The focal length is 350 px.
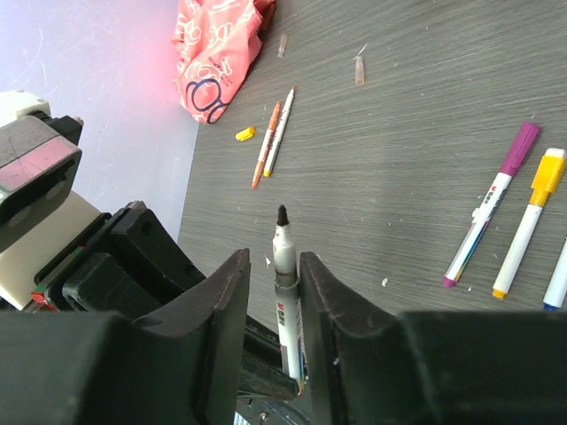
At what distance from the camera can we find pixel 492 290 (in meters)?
0.27

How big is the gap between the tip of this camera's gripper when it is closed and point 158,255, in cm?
6.5

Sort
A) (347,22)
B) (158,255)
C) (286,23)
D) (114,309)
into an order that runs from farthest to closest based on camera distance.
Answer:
1. (286,23)
2. (347,22)
3. (158,255)
4. (114,309)

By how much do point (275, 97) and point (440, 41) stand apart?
10.29 inches

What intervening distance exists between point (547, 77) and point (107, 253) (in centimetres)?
32.4

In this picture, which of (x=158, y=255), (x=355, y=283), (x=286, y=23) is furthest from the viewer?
(x=286, y=23)

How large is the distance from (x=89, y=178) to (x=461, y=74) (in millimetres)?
655

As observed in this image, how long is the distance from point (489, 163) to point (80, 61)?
2.324 ft

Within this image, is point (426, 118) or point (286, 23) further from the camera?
point (286, 23)

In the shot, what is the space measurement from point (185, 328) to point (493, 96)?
0.32 metres

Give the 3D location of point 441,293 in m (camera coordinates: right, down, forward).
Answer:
(0.139, 0.066, 0.296)

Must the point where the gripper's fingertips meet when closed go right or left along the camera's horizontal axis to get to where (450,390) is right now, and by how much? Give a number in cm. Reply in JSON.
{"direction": "right", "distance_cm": 1.7}

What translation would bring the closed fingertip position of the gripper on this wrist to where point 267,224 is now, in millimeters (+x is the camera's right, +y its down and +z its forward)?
(-15, -6, 355)

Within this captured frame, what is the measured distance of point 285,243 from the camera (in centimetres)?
12.2

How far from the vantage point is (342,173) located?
0.41 m

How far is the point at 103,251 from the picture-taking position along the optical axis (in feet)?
0.54

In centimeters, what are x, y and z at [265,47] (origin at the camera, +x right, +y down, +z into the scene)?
(-2.2, -28.4, 58.1)

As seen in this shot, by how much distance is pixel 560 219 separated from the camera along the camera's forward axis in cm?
24.0

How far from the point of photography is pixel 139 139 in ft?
2.41

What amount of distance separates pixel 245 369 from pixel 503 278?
0.20 meters

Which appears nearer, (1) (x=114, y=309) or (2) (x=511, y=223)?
(1) (x=114, y=309)

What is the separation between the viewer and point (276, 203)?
1.617ft

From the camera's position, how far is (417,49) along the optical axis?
1.155ft

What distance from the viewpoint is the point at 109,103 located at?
691 millimetres

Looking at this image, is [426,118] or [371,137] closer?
[426,118]

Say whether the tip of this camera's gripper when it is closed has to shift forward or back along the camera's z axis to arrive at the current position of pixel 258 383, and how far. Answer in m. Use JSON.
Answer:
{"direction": "forward", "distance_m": 0.028}

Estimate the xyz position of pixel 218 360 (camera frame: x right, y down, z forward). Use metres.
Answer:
(-0.012, 0.030, 0.071)
